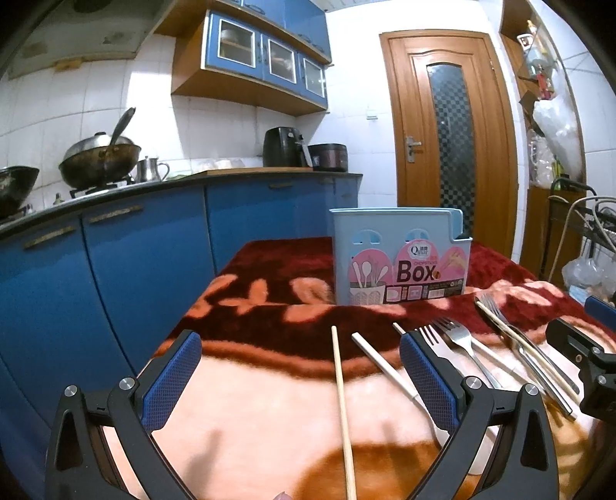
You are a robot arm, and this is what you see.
<question>From where the camera sits, does the spot at x=241, y=118 lie nearer than the spot at x=141, y=314? Return a boolean.</question>
<answer>False</answer>
<question>Camera distance of the spot at x=147, y=336? (Unit: meters) Number only.</question>
<answer>0.551</answer>
<question>What is the depth value of the spot at x=372, y=308? (Unit: meters) Number only.</question>
<answer>0.259</answer>
<question>I'd like the distance from the camera to the spot at x=103, y=311. (Unit: meters) Number only.</question>
<answer>0.434</answer>
<question>How far is the spot at x=245, y=231 located from the spot at x=372, y=308? (Unit: meters) Number only.</question>
<answer>0.657</answer>
<question>Kindly provide the distance between the spot at x=241, y=118 and the spot at x=141, y=314. (Unit: meters) Number only.</question>
<answer>1.299</answer>
